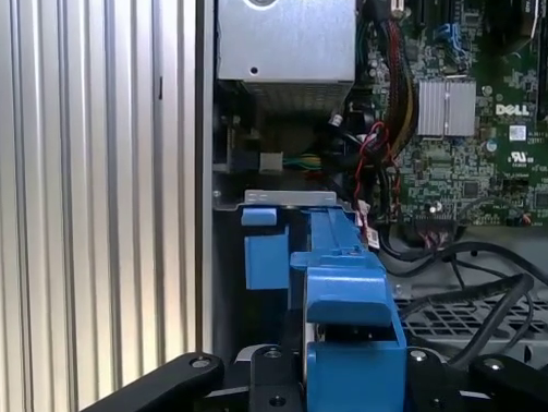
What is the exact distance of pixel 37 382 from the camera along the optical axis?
15.23 inches

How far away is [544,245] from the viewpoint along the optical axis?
34.5cm

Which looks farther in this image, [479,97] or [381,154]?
[479,97]

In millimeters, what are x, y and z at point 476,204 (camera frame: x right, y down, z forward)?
(161, -1, 333)

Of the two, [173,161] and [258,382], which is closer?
[258,382]

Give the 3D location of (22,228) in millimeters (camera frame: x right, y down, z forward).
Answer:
(-216, 19, 381)

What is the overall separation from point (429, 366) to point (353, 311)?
27mm

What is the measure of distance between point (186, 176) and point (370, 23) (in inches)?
7.52

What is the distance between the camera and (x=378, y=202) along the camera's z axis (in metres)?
0.298

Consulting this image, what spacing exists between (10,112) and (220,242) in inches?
10.57

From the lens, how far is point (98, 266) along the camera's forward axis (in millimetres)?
379

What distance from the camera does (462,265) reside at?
34.3 cm

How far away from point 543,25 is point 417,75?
10.2 cm

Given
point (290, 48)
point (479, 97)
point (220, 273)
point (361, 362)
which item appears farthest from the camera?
point (479, 97)

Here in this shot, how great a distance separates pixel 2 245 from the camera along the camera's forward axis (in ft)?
1.249

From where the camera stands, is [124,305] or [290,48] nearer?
[290,48]

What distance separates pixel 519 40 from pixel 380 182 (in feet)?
0.420

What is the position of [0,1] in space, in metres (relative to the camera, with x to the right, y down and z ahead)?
(-0.226, -0.169, 0.363)

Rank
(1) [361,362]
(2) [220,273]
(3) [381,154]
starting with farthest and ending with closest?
(3) [381,154] > (2) [220,273] > (1) [361,362]

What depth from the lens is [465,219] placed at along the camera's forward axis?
33.4 centimetres

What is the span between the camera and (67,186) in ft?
1.230

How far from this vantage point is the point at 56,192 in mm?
375

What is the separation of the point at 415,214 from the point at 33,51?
0.342m
